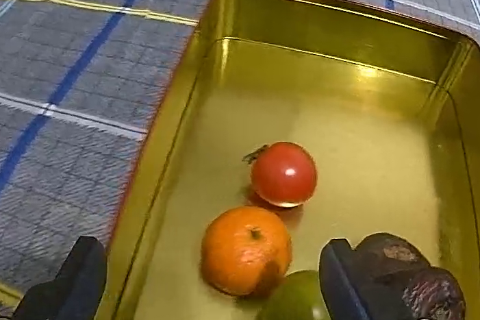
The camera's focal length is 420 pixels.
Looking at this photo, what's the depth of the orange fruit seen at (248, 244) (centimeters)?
16.2

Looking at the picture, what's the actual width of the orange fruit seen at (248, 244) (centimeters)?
3.7

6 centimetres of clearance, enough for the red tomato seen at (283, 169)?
yes

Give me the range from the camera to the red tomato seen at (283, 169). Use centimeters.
19.0

